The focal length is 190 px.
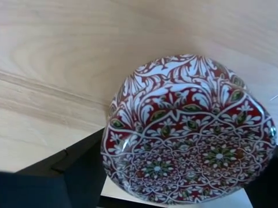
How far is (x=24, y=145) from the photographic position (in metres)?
0.116

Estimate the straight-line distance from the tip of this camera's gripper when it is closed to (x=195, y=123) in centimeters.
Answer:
4.8

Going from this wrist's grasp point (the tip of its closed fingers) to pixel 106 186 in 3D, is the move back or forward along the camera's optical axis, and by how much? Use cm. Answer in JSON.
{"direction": "forward", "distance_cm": 3.2}

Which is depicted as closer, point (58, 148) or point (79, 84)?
point (79, 84)

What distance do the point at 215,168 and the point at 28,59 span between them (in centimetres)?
9.0

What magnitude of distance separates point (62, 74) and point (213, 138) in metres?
0.070

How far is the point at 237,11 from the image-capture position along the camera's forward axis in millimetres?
67

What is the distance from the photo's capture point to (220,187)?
76mm

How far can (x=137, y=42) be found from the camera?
7.7 centimetres

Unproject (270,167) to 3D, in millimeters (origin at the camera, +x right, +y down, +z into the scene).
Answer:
(51, 25, 68)

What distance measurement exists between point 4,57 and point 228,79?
9.2 cm

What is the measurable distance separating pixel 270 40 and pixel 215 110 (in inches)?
1.69

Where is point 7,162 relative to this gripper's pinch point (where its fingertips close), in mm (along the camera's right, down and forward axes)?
(-103, 19, 17)

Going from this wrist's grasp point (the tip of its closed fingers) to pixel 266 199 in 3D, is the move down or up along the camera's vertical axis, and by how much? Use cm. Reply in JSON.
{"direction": "down", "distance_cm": 2.1}

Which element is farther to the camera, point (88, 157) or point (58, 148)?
point (58, 148)

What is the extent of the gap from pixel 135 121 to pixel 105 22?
0.041 metres

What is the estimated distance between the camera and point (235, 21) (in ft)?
0.227

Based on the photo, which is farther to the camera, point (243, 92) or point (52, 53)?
point (52, 53)

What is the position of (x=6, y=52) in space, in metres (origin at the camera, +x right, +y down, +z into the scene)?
(-0.056, -0.022, 0.083)

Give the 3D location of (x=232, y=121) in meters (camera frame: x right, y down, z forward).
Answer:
(0.031, 0.006, 0.060)

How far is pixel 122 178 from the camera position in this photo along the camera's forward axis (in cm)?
7.4

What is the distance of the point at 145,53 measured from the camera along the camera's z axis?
7.9 cm

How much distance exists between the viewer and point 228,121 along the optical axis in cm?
6.0

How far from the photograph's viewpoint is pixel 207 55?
3.06 inches

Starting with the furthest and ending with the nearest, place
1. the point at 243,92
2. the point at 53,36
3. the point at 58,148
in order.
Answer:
1. the point at 58,148
2. the point at 53,36
3. the point at 243,92

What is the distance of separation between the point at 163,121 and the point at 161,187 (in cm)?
3.3

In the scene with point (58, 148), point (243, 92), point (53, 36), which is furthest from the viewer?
point (58, 148)
